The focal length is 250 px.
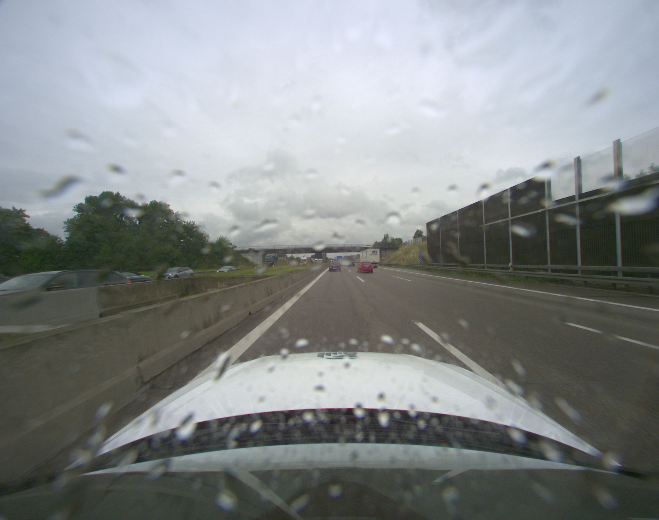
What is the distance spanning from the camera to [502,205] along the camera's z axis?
68.4ft

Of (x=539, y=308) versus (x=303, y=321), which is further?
(x=539, y=308)

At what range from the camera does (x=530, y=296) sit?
10187mm

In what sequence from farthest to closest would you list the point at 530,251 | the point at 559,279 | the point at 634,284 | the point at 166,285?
1. the point at 530,251
2. the point at 559,279
3. the point at 634,284
4. the point at 166,285

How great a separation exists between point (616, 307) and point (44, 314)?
50.5 feet

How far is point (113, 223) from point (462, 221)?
328 ft

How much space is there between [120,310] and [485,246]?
26.4 meters

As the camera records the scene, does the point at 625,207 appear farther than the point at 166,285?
Yes

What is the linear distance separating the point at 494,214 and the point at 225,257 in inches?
2792

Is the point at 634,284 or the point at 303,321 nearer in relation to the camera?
the point at 303,321

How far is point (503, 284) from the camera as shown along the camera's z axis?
14867mm

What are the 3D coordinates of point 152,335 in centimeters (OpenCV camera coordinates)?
(-240, 100, 326)

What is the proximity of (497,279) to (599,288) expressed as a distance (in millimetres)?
6426

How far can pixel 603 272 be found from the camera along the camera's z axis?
42.8ft

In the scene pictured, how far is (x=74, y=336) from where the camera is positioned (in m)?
2.31

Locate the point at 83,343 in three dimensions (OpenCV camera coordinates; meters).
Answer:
(-2.42, 0.82, 2.38)

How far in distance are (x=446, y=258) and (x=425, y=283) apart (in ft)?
59.1

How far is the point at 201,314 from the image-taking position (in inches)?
176

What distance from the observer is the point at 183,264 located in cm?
6708

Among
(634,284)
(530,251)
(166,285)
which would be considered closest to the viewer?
(166,285)

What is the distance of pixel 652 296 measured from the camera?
32.5 ft

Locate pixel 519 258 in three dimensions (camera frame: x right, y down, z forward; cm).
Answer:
(1433, -3, 1905)

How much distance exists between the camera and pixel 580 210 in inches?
561
